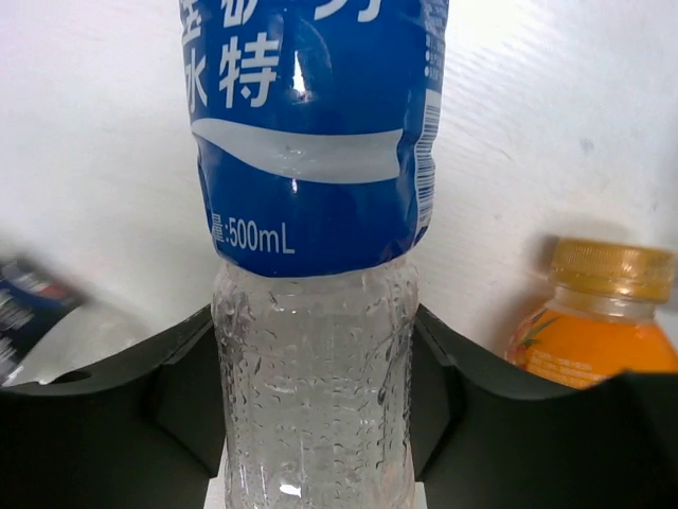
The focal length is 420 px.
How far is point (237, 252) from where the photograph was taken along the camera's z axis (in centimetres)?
10.1

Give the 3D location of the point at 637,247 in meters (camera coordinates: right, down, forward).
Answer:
(0.109, -0.005, 0.150)

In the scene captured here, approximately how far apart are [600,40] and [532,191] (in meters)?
0.060

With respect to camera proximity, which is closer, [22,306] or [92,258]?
[22,306]

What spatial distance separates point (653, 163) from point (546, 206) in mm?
44

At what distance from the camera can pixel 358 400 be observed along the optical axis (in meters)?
0.105

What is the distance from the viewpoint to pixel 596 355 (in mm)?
147

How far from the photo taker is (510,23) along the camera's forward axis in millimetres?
156

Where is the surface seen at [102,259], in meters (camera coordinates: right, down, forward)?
(-0.115, -0.001, 0.200)

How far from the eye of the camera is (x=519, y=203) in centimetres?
17.9

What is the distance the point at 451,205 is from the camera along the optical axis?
0.181m

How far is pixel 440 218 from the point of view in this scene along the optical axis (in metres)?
0.183

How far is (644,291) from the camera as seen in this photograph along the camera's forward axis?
0.490 feet

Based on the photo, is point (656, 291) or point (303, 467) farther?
point (656, 291)

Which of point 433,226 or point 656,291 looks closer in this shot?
point 656,291

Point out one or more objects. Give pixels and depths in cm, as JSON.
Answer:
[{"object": "blue label", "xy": [313, 159], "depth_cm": 9.0}, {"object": "orange bottle", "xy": [593, 328], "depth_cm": 15.1}]

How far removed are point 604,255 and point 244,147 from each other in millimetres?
136

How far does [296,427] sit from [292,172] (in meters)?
0.063
